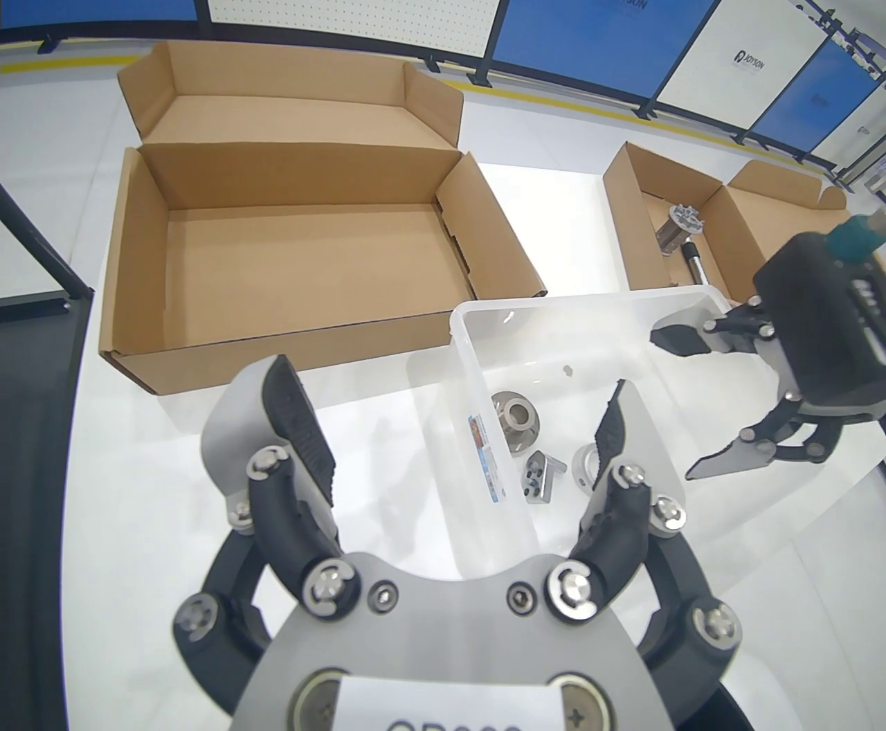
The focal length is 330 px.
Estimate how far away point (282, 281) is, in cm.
31.9
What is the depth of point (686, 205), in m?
0.567
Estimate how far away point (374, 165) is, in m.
0.358
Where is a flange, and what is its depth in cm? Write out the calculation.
Location: (516, 416)
Opposite edges: (509, 391), (528, 448)
Size in the image = √((528 − 509)² + (448 − 391)²) = 60 px
Actual size ≈ 5.4 cm
Depth = focal length × actual size ÷ size in the image = 330 × 5.4 ÷ 60 = 29.7 cm
